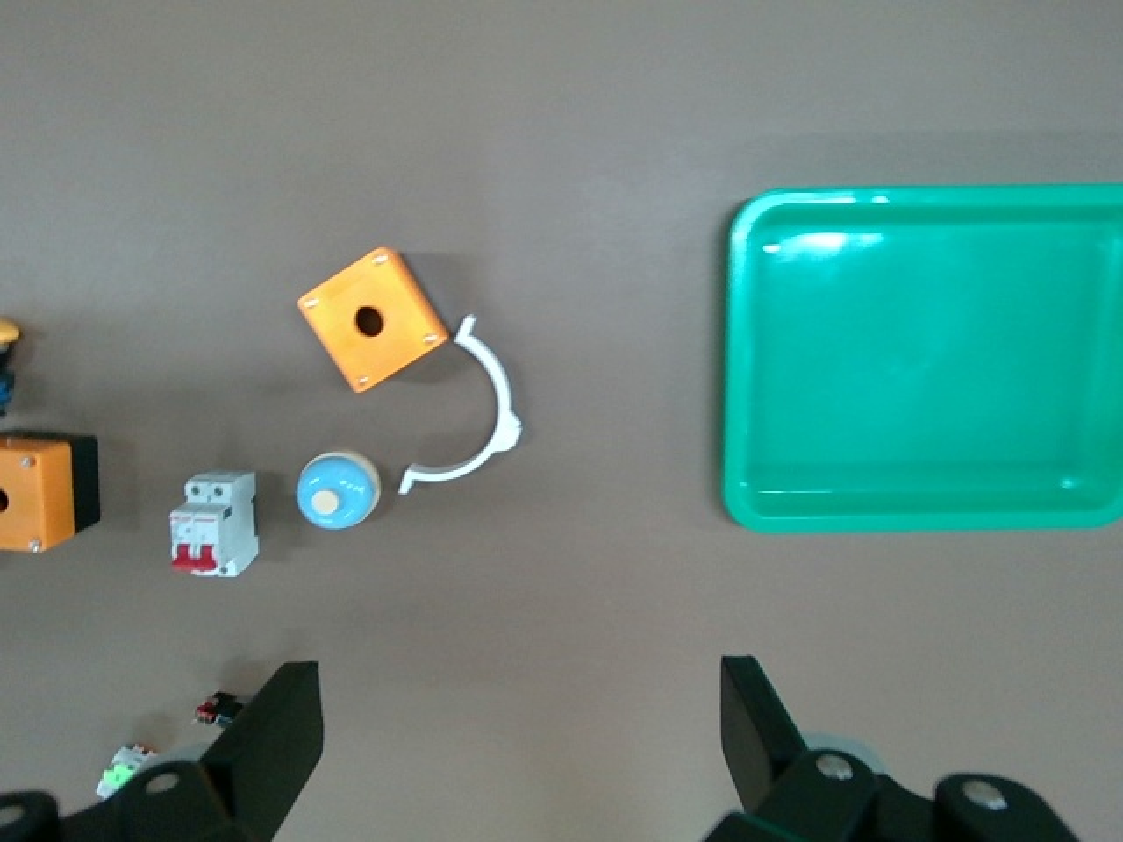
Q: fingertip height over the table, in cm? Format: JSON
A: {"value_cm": 39.2}
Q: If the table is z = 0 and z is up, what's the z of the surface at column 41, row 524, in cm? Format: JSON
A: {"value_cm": 6.4}
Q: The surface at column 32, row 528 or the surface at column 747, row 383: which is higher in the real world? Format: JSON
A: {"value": "surface at column 32, row 528"}
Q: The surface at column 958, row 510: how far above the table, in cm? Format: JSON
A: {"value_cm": 2.5}
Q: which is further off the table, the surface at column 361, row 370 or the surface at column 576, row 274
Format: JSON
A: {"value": "surface at column 361, row 370"}
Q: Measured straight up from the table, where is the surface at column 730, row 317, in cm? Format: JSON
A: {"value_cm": 2.4}
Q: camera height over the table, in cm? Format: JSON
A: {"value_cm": 54.0}
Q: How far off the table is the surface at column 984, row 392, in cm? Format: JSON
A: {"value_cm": 0.0}
